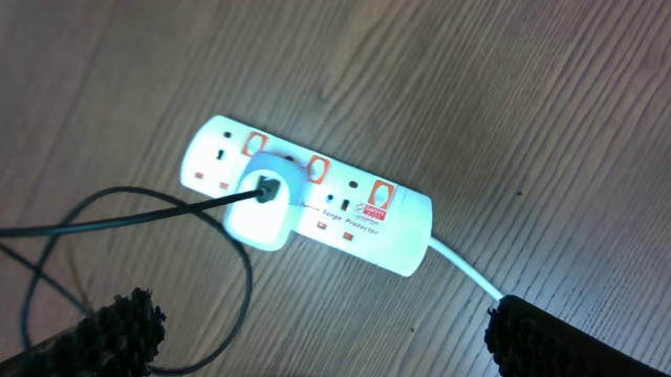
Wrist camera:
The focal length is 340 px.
Prompt: left or right of the jaws: the white socket strip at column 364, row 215
Response: right

Prompt: Advance the TCP 10 cm along its approach direction: would it remain short of the white socket strip?
Response: yes

